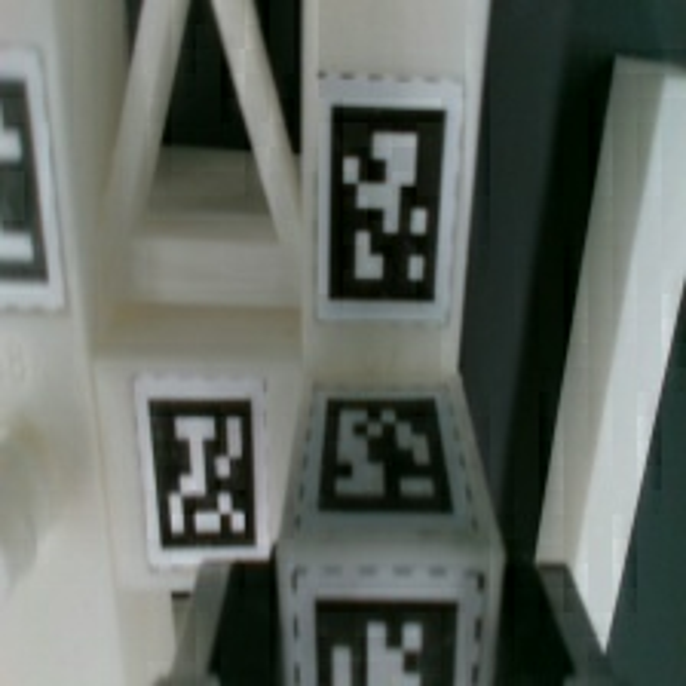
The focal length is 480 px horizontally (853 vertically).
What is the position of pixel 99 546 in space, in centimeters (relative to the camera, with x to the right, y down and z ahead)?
(-5.0, 2.4, 9.8)

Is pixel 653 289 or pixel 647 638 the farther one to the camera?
pixel 647 638

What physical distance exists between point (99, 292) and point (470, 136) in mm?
69

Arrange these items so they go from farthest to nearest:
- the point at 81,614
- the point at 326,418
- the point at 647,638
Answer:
1. the point at 647,638
2. the point at 81,614
3. the point at 326,418

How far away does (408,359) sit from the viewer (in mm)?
91

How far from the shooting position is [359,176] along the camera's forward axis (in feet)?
0.27

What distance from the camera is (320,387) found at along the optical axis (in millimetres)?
92

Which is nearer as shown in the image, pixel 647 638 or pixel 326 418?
pixel 326 418

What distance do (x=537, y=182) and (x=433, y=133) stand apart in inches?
4.89

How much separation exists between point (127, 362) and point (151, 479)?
14 mm

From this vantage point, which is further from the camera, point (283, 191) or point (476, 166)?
point (476, 166)

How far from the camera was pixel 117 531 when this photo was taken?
0.320 feet

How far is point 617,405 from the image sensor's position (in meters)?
0.18

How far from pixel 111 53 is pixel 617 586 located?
0.672 feet

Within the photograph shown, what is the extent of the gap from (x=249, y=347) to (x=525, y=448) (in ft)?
0.53

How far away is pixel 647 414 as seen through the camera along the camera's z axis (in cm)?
17.8

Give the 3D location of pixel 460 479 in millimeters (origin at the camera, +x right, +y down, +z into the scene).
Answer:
(16, 12, 70)

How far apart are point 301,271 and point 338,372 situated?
1.3cm

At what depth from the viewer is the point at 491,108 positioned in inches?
7.17

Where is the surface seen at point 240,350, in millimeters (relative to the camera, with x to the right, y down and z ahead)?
(-20, 1, 91)

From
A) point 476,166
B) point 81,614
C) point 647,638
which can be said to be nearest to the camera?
point 81,614

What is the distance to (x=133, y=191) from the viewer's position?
9.0 cm

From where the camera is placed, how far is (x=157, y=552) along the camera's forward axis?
99mm
